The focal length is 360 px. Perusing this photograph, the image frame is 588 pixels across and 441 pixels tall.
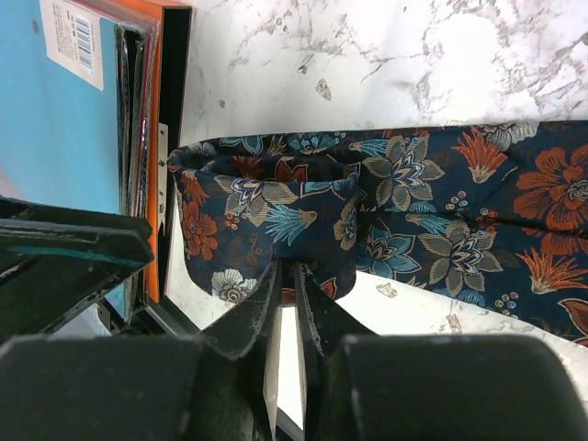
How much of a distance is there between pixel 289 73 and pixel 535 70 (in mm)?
108

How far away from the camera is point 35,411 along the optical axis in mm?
30

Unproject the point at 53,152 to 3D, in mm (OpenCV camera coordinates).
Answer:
(-209, -60, 312)

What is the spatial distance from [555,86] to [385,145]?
0.199 feet

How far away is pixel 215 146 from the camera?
199 mm

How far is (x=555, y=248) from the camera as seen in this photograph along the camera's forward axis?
12.2cm

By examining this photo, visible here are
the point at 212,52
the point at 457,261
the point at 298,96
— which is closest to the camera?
the point at 457,261

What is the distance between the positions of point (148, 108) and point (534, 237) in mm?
218

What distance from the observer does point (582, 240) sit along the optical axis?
11.7 centimetres

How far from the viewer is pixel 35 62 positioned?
27.2cm

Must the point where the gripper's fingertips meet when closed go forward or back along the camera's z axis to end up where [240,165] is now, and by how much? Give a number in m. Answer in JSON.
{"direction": "forward", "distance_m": 0.035}

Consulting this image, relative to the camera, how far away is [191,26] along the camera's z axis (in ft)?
0.721

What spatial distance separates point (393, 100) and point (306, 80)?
0.157ft

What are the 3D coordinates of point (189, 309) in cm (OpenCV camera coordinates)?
(-8.7, 7.5, 30.5)

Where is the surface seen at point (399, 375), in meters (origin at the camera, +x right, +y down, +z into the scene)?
(0.011, 0.016, 0.038)

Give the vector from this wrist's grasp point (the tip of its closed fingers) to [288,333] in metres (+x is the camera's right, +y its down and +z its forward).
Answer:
(0.000, 0.053, 0.086)

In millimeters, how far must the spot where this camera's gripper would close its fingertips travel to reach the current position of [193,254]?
51

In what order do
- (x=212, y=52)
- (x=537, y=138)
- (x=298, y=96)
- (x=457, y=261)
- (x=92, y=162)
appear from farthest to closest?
1. (x=92, y=162)
2. (x=212, y=52)
3. (x=298, y=96)
4. (x=457, y=261)
5. (x=537, y=138)

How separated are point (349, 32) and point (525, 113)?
0.080 metres

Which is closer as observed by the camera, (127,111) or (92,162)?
(127,111)

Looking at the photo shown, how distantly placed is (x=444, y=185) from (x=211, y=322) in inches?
4.08

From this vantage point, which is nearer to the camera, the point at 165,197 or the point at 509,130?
the point at 509,130

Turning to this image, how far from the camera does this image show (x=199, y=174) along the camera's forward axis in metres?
0.153

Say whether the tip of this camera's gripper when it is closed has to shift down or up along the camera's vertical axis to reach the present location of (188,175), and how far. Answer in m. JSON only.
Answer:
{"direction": "up", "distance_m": 0.041}

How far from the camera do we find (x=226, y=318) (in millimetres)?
89

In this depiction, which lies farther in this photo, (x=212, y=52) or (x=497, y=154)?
(x=212, y=52)

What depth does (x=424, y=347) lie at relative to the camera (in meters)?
0.034
